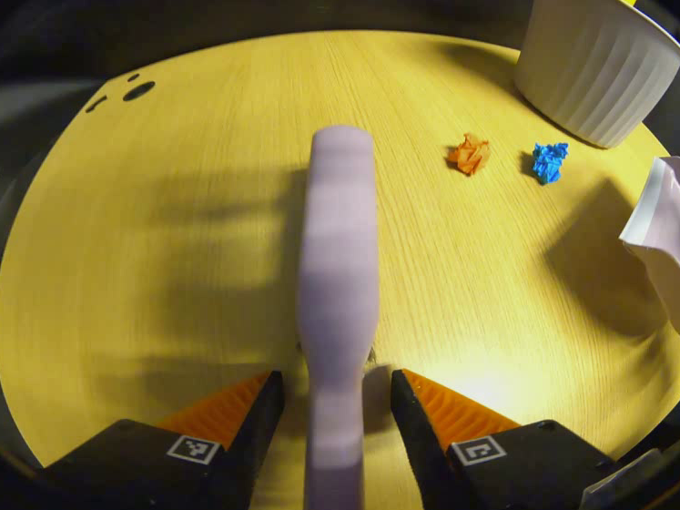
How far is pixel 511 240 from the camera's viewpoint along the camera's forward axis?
0.602ft

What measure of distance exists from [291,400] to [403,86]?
33.6 centimetres

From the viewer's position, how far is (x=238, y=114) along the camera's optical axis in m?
0.24

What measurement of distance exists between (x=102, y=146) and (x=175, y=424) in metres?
0.34

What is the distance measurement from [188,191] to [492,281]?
0.23 meters

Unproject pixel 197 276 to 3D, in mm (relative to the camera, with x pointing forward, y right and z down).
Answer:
(171, -91, 16)

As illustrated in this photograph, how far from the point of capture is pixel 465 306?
16.4cm

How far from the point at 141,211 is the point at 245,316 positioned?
0.13 meters

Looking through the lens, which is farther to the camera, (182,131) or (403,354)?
(182,131)

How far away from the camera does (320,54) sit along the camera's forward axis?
29.6 cm

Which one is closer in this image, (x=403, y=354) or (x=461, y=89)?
(x=403, y=354)

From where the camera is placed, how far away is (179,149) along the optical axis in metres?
0.22

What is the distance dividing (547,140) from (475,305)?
0.24 metres

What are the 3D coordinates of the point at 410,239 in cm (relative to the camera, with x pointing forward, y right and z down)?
(18.3, 4.5, -1.1)

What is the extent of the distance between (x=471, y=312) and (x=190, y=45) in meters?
0.55

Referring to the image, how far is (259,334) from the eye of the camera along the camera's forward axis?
15.7 centimetres

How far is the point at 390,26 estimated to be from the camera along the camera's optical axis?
343 mm

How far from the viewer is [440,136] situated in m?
0.23

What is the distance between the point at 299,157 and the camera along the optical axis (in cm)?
21.3

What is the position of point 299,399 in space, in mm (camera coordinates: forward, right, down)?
(141, -22, 90)

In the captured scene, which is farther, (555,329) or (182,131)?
(182,131)
